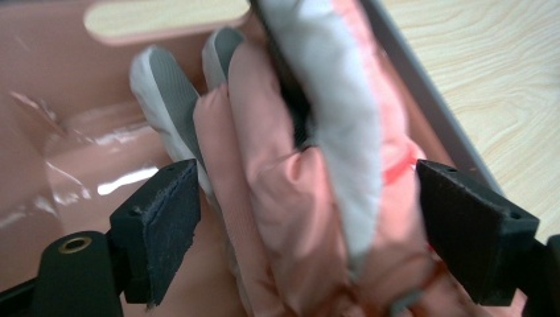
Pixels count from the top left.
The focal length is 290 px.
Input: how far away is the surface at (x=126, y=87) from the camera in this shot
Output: Approx. 169mm
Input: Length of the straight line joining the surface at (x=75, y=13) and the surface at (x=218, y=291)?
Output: Approx. 154mm
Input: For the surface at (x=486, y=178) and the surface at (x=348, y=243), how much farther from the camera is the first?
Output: Approx. 59mm
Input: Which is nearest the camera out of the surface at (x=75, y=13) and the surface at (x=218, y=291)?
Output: The surface at (x=75, y=13)
